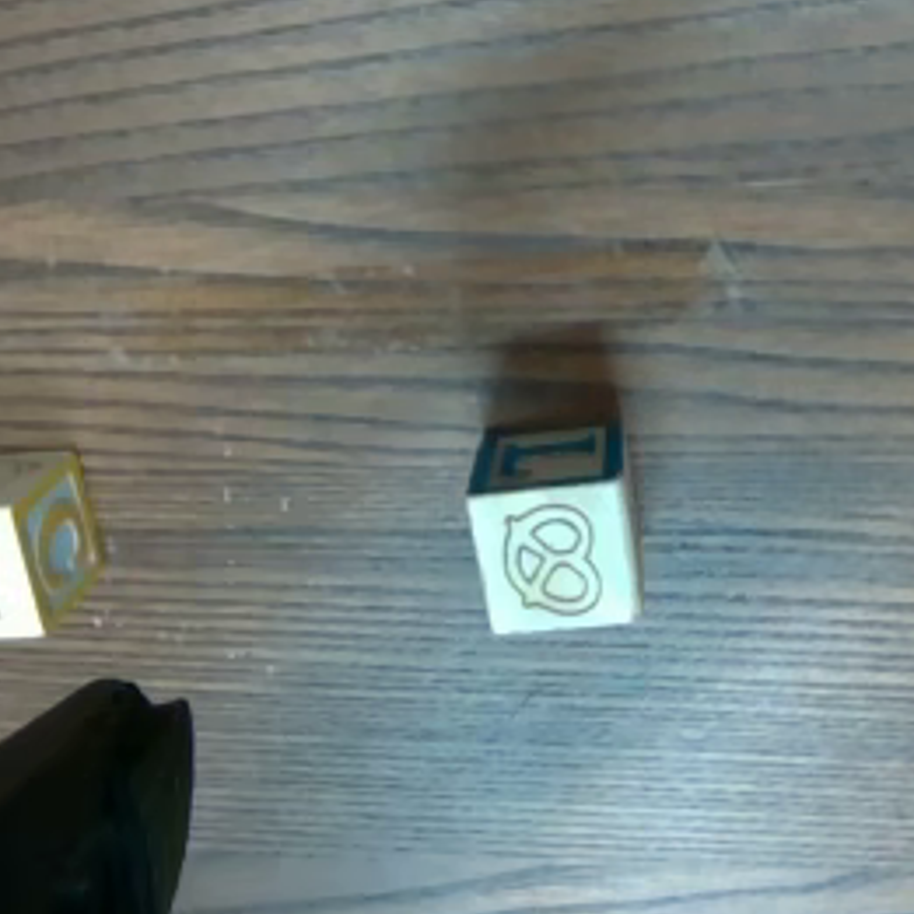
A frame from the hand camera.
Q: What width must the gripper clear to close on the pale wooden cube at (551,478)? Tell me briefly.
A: That'd be about 2.9cm.
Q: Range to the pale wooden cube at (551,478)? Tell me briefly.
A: Maybe 21.2cm.
